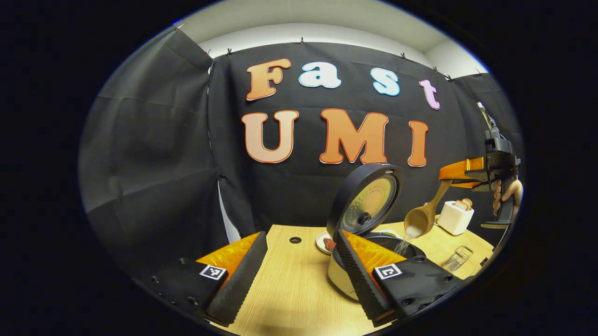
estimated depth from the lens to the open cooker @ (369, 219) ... 0.368 meters
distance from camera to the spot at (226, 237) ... 0.850 meters
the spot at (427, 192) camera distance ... 0.724 meters
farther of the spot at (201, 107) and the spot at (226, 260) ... the spot at (201, 107)
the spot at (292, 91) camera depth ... 0.690 meters
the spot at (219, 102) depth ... 0.746 meters
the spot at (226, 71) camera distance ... 0.712 meters
